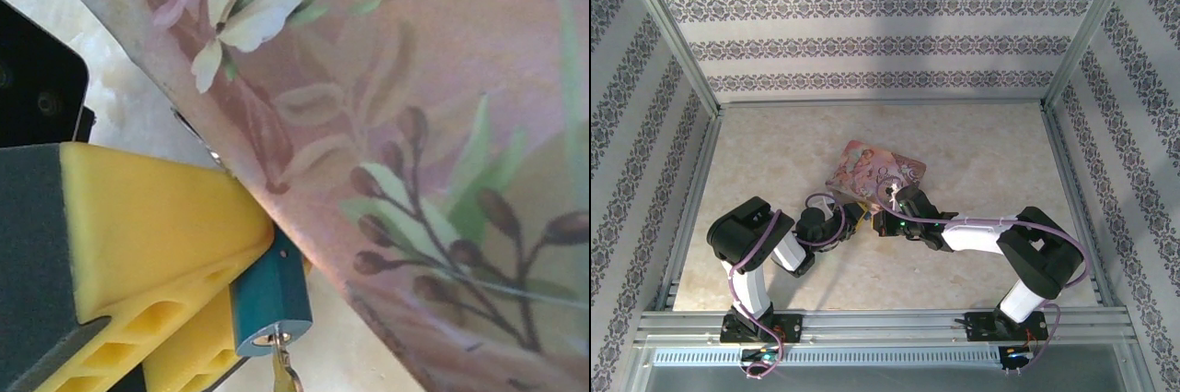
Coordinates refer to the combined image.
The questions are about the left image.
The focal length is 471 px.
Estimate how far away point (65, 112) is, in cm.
15.7
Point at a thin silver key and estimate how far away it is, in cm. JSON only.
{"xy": [285, 374], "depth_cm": 9.9}
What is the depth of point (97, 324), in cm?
7.6
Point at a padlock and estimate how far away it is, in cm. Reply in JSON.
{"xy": [272, 299], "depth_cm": 10.1}
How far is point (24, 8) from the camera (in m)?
0.41
